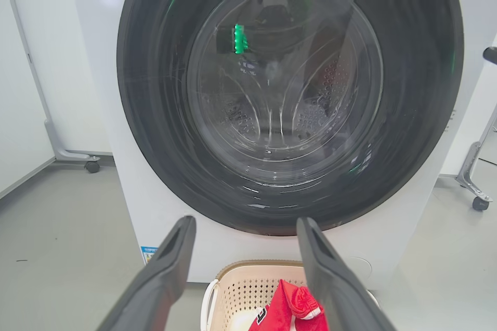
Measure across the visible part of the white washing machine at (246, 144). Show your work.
Real size: about 57.2 cm
Opposite edges: (111, 144), (449, 144)
Size in the image = 449 - 111 = 338 px
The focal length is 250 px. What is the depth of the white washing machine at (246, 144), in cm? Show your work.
Depth = focal length * real size / size in the image = 250 * 57.2 / 338 = 42.3 cm
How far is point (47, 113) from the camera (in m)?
1.04
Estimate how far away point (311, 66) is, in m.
0.38
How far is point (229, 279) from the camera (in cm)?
51.7
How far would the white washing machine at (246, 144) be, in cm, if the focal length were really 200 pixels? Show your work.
Depth = focal length * real size / size in the image = 200 * 57.2 / 338 = 33.8 cm
